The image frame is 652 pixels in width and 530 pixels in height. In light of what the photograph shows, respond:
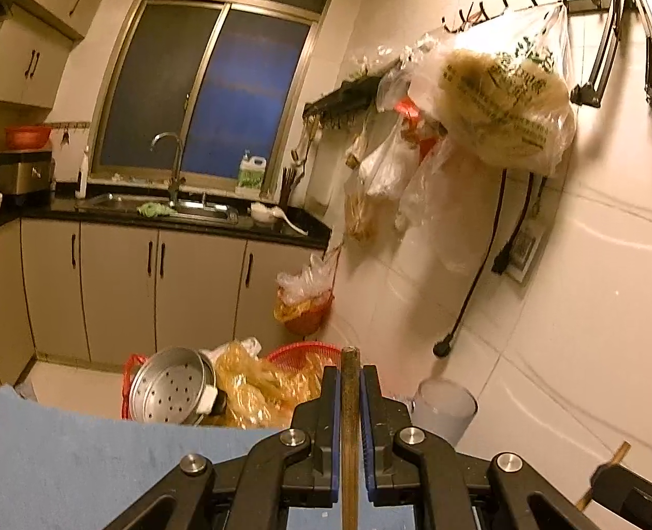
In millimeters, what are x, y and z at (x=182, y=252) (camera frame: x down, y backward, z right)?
(-58, -1172, -569)

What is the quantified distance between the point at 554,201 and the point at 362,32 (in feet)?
4.96

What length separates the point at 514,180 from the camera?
0.48 metres

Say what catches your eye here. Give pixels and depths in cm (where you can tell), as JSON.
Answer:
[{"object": "steamer pot", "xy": [169, 389], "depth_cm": 66.3}, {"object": "red basket", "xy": [299, 353], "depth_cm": 84.4}, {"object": "blue mat", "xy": [60, 482]}, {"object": "wooden chopstick", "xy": [349, 456]}]

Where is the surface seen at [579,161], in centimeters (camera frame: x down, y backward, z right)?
(-17.3, -36.0, 38.8)

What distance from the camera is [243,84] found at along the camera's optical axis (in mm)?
1555

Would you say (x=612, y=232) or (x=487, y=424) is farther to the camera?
(x=487, y=424)

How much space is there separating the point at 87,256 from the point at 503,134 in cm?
139.9

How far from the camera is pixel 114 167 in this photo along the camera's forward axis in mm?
1482

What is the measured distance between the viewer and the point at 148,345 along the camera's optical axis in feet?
4.11

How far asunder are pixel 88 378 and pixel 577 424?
1.74 metres

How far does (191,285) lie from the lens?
1.23 meters

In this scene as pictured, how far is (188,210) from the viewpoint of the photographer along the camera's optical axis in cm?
131.9

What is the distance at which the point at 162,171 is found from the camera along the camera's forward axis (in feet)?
5.22

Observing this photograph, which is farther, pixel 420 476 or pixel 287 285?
pixel 287 285

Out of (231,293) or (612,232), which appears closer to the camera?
(612,232)

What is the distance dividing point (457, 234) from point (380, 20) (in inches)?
50.97

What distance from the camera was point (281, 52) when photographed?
5.073 ft
